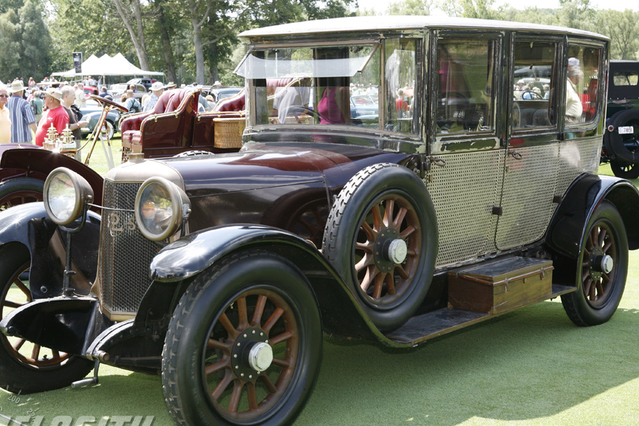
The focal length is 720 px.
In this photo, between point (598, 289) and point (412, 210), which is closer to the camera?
point (412, 210)

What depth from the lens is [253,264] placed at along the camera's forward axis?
307cm

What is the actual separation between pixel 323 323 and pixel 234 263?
84 centimetres

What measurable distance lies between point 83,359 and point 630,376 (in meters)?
3.08

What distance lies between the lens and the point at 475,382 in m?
4.00

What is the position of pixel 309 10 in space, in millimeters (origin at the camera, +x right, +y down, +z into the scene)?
(-631, -12332, 44184)

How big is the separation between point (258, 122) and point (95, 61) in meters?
35.0

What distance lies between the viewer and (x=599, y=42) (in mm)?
5222

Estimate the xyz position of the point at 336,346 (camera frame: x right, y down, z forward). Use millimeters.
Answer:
(111, 874, 4695)

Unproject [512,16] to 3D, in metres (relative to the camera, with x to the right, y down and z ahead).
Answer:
(19.44, -19.81, 73.18)

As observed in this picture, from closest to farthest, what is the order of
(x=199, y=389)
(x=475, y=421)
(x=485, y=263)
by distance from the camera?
1. (x=199, y=389)
2. (x=475, y=421)
3. (x=485, y=263)

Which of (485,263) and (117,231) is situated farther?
(485,263)

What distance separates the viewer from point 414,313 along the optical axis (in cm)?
403

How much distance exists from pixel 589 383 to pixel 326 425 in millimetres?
1555

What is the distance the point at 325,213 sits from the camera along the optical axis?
3.88 m

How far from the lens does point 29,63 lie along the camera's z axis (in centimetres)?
6209

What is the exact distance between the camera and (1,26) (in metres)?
61.0

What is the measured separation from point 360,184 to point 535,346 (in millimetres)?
1956

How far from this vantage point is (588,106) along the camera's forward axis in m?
5.18

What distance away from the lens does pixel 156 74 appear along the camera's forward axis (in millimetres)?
39709

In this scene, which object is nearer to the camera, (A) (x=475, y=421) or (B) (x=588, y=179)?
(A) (x=475, y=421)

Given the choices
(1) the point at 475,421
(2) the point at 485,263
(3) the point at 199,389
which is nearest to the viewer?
(3) the point at 199,389

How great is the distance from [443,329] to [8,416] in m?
2.26
